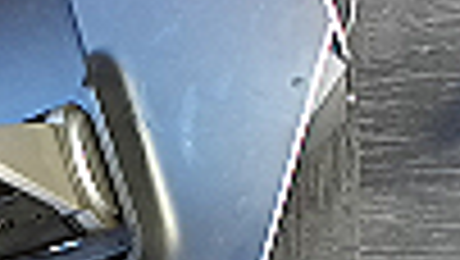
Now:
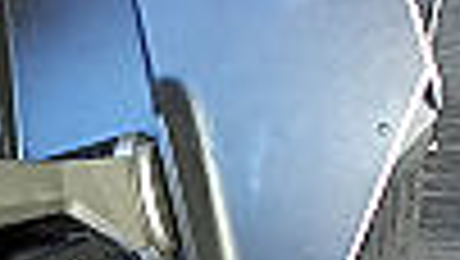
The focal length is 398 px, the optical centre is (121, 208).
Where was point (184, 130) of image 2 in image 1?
[116, 100]
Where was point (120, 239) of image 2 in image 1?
[49, 199]
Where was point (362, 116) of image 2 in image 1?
[278, 72]
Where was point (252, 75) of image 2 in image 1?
[176, 42]
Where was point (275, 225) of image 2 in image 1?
[208, 183]
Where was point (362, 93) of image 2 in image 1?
[276, 50]
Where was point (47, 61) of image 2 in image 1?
out of view
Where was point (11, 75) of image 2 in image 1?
out of view
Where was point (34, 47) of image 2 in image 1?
out of view
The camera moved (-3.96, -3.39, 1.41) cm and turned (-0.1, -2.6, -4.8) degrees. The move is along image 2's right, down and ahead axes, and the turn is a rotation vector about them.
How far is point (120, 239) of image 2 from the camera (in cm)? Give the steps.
Match in image 1: (49, 199)
Lens distortion: small
Without the rotation = (49, 199) rotated by (0.1, 2.6, 4.8) degrees = (69, 193)
Disparity in x = 69 - 120 = -51 px
Pixels from centre = 69 - 121 = -52 px
Depth = (focal length * move right - pixels from centre * move ahead) / disparity = (398 * (-3.96) - (-52) * 1.41) / (-51) = (-1576.08 - (-73.32)) / (-51) = -1502.76 / (-51) = 29.5 cm
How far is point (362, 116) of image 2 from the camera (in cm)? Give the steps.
Match in image 1: (278, 72)
Lens distortion: small
Without the rotation = (278, 72) rotated by (0.1, 2.6, 4.8) degrees = (311, 83)
Disparity in x = 311 - 362 = -51 px
Pixels from centre = 311 - 121 = 190 px
Depth = (focal length * move right - pixels from centre * move ahead) / disparity = (398 * (-3.96) - 190 * 1.41) / (-51) = (-1576.08 - 267.9) / (-51) = -1843.98 / (-51) = 36.2 cm
